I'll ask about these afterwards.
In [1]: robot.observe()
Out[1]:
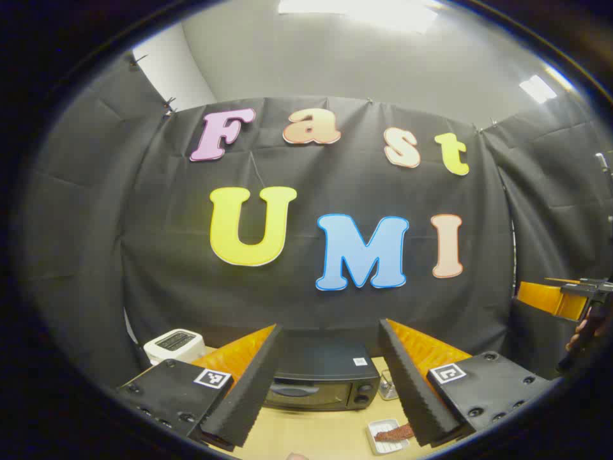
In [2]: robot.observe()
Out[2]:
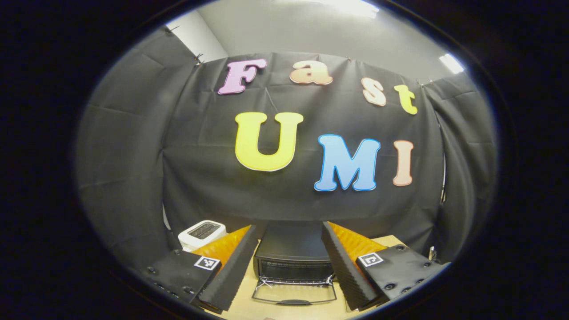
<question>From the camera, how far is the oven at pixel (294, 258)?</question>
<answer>It's about 328 mm away.</answer>
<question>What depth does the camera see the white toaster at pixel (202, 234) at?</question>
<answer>It's 425 mm away.</answer>
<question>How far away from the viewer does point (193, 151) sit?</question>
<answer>The depth is 700 mm.</answer>
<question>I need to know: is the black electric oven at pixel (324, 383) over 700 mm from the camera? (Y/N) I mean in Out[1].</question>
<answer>N</answer>
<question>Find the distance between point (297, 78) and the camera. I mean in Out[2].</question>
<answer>Its depth is about 687 mm.</answer>
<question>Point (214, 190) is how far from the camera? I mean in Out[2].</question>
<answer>Close to 690 mm.</answer>
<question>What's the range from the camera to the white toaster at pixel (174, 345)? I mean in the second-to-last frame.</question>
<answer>Its depth is about 436 mm.</answer>
